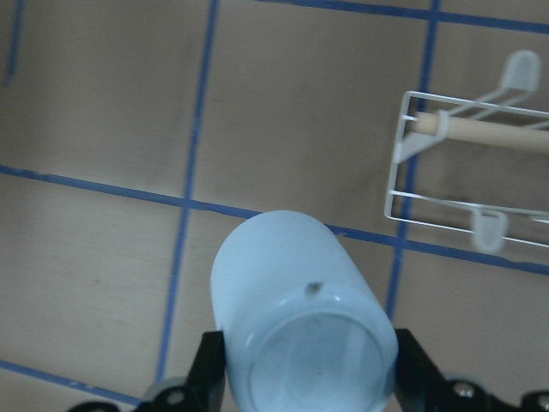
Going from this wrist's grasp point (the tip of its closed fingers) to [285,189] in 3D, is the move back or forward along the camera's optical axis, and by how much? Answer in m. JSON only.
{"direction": "forward", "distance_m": 0.281}

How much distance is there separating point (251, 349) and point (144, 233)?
14.66 inches

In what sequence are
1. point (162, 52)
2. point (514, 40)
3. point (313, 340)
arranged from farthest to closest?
point (162, 52)
point (514, 40)
point (313, 340)

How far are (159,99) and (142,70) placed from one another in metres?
0.040

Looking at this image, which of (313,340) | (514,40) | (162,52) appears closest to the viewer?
(313,340)

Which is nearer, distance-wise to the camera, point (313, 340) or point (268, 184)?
point (313, 340)

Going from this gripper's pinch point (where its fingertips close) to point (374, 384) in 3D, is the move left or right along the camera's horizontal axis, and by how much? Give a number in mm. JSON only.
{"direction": "right", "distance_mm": 20}

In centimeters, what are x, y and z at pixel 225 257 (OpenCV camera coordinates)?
(-2.2, 2.2, 17.4)

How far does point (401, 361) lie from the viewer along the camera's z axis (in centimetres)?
13.7

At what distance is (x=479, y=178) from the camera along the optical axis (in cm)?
41.0

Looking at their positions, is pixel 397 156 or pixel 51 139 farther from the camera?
pixel 51 139

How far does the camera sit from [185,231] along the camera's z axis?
45.9 centimetres

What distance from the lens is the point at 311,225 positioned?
0.177 metres

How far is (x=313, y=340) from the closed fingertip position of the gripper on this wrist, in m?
0.039

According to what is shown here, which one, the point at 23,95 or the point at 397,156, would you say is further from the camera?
the point at 23,95

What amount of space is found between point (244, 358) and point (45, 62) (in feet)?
1.642

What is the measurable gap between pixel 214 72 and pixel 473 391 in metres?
0.417

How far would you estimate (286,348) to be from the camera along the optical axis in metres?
0.124

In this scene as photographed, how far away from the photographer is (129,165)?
1.535ft

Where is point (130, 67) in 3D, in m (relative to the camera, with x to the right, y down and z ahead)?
(-0.170, -0.162, 0.466)

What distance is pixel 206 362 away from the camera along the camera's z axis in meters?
0.129

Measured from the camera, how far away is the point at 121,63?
0.468 meters

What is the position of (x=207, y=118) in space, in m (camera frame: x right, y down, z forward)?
(-0.078, -0.100, 0.453)

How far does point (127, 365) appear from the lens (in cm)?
47.0

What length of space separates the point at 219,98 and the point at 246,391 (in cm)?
37.5

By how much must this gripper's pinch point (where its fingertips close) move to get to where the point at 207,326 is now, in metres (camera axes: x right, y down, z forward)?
(-0.091, 0.080, 0.296)

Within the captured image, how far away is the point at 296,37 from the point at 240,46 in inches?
2.48
